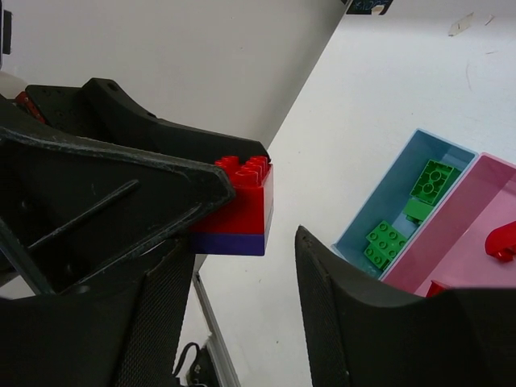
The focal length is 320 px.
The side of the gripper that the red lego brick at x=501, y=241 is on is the right.
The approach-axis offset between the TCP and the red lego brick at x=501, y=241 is 6.8 centimeters.
